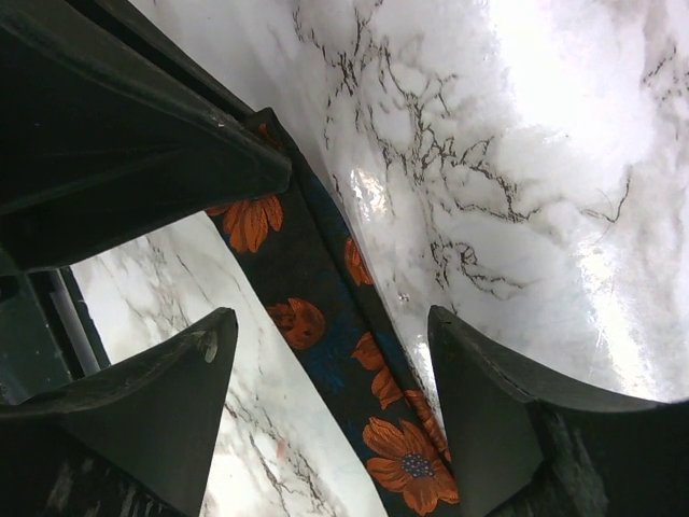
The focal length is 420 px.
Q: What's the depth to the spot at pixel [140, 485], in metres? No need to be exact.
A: Roughly 0.08 metres
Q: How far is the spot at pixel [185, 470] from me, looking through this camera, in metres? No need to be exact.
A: Roughly 0.10 metres
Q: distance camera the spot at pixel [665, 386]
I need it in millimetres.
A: Roughly 140 millimetres
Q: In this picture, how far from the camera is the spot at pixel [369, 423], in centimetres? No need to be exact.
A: Roughly 17 centimetres
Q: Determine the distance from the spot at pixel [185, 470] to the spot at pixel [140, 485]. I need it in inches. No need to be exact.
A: Roughly 1 inch
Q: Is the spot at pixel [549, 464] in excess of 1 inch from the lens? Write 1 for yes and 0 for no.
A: 1
